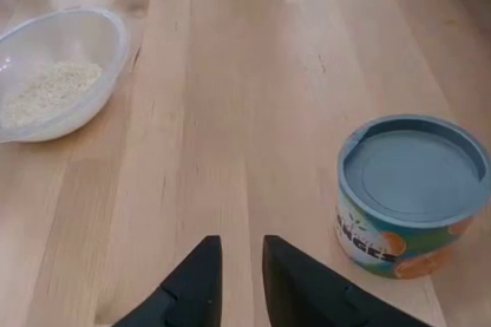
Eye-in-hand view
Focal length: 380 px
Could you tell me how far to the left or right the can is from the fingers? (Unit: m) Right 0.087 metres.
Still short of the can after the jaws advance 0.19 metres straight ahead? Nope.
how far up or down should you move the gripper, in its own frame, to line up on the can? (Unit: m) Up 0.003 metres.
